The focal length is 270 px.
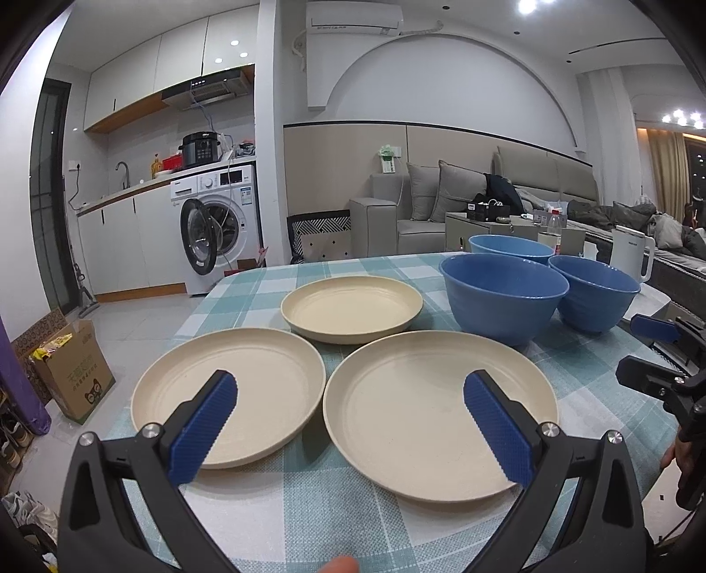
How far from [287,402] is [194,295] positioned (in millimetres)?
1800

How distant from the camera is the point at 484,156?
210.7 centimetres

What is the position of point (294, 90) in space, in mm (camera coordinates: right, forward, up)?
(-468, 1753, 1682)

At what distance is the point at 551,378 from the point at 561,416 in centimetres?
5.8

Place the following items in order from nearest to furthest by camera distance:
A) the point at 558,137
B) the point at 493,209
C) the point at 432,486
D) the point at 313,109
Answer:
the point at 432,486 → the point at 493,209 → the point at 313,109 → the point at 558,137

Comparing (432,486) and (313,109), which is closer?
(432,486)

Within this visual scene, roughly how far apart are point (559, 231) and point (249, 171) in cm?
168.3

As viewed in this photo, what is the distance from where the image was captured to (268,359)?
11.24 inches

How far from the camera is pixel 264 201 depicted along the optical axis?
5.236 ft

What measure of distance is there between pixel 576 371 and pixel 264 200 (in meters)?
1.736

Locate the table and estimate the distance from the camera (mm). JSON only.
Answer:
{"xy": [308, 507], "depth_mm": 131}

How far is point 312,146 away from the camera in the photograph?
1963mm

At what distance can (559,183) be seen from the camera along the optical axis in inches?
84.11

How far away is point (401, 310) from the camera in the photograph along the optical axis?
38.3 cm

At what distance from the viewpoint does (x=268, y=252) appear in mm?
1726

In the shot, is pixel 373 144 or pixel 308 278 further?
pixel 373 144

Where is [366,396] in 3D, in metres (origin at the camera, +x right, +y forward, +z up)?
(0.013, 0.221, -0.088)

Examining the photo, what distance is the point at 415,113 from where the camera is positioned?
1.943 meters
